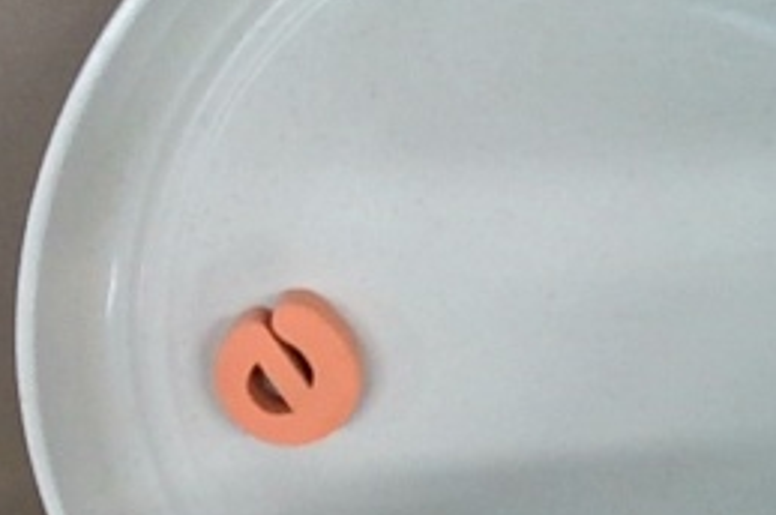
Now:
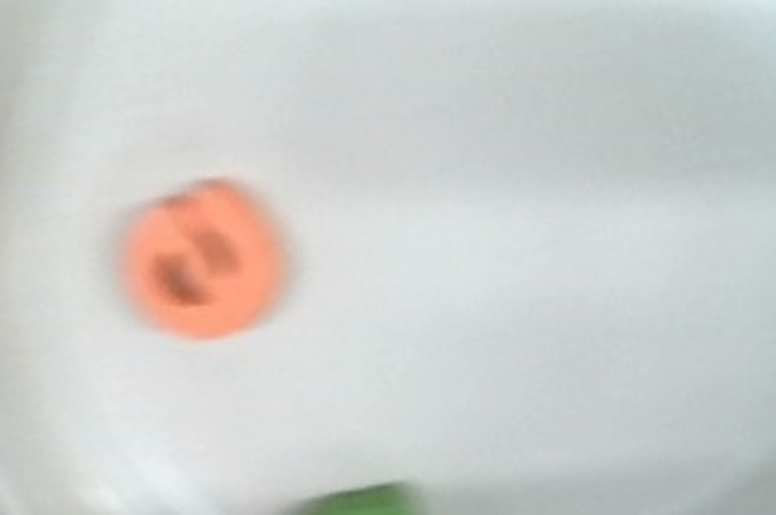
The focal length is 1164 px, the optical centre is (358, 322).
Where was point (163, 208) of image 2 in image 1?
[250, 319]
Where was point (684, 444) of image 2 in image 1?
out of view
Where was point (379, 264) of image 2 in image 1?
[461, 361]
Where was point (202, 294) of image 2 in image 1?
[287, 403]
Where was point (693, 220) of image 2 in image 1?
[773, 303]
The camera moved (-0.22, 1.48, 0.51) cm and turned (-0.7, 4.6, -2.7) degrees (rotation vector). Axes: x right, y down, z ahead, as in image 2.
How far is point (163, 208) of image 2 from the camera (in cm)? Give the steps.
Match in image 1: (250, 319)
Lens distortion: small
With the camera's turn undone = (250, 319) rotated by (0.7, -4.6, 2.7) degrees = (155, 297)
Parallax in y = 297 - 208 = 89 px
Pixels from centre = 297 - 322 = -25 px
Depth = (focal length * move down - pixels from centre * move ahead) / parallax = (1164 * 1.48 - (-25) * 0.51) / 89 = (1722.72 - (-12.75)) / 89 = 1735.47 / 89 = 19.5 cm
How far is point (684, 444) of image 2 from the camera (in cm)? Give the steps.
Match in image 1: out of view, so can't triangulate
Depth ~ 21.5 cm
